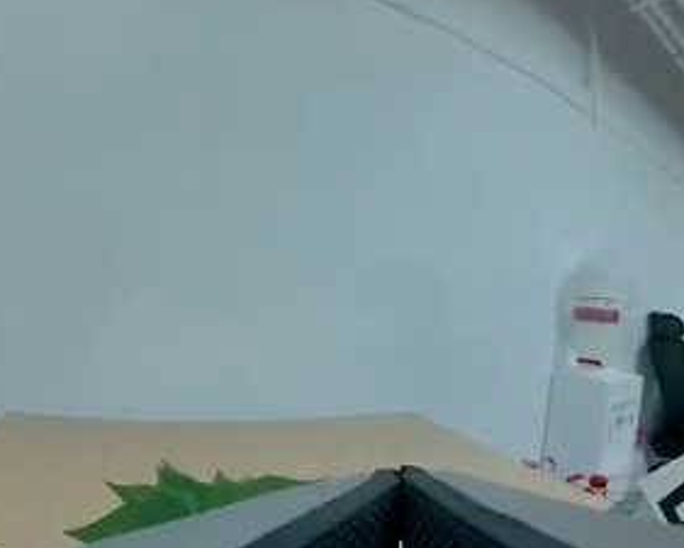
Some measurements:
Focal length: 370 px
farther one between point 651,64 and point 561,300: Point 651,64
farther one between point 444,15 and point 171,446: Point 444,15
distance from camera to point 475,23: 135 cm
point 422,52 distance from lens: 124 cm
